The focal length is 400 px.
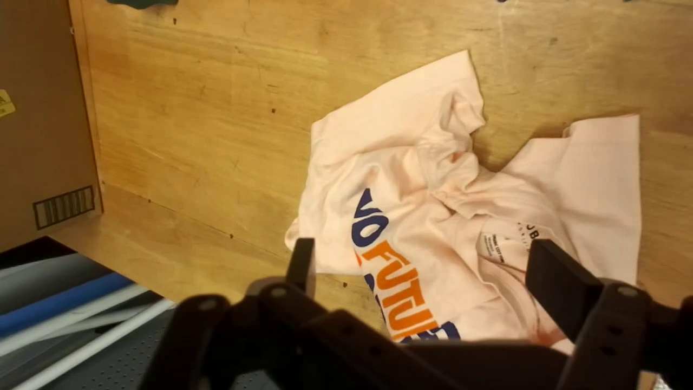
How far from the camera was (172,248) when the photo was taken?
534 millimetres

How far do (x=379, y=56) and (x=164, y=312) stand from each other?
42.59 inches

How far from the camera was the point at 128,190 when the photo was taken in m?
0.535

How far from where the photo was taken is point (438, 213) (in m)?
0.319

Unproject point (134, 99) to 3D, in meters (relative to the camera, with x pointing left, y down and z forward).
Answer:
(0.256, -0.118, 0.477)

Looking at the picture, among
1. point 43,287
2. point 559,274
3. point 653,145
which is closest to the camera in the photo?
point 559,274

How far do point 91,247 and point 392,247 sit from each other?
52.0cm

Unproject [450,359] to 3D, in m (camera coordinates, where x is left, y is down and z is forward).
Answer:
(-0.023, 0.037, 0.090)

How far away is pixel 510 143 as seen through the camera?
31.8 cm

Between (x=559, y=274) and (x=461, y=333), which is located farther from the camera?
(x=461, y=333)

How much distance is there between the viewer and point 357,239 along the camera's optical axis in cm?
36.3

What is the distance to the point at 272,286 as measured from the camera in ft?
0.381

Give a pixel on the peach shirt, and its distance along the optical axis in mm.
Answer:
[401,163], 326 mm

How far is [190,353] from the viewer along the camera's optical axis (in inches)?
3.51

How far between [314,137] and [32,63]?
1.134ft

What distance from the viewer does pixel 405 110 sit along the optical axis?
13.28 inches

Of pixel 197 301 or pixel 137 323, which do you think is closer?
pixel 197 301

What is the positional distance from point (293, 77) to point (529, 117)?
0.213 metres
